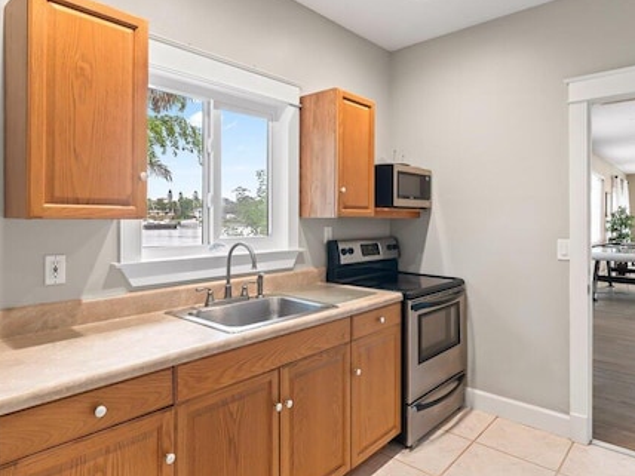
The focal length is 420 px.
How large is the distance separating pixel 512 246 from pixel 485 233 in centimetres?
20

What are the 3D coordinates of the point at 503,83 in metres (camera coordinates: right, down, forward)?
(1.28, -1.06, 2.78)

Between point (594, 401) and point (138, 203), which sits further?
point (594, 401)

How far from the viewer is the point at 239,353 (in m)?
1.68

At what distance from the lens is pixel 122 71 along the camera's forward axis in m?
1.64

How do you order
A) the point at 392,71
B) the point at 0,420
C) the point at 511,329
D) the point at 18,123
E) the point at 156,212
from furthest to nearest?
the point at 392,71 → the point at 511,329 → the point at 156,212 → the point at 18,123 → the point at 0,420

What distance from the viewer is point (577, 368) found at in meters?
2.54

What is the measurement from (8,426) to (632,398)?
12.4 ft

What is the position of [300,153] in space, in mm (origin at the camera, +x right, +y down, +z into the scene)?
(-105, -561, 2775)

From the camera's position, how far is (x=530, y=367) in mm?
2758

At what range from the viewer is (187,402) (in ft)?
5.03

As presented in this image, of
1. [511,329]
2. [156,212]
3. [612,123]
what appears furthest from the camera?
[612,123]

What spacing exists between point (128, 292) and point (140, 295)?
5cm

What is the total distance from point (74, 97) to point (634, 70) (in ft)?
9.12

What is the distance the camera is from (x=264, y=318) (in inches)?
94.8

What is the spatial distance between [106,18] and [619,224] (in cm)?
1059

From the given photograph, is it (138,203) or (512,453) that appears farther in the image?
(512,453)

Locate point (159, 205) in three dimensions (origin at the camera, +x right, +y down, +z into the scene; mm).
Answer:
(-800, -173, 2223)

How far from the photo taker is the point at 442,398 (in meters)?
2.77

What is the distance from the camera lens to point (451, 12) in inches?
107

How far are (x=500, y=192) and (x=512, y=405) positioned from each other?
1441 millimetres

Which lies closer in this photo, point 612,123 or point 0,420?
point 0,420

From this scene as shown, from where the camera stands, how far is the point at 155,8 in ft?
6.63
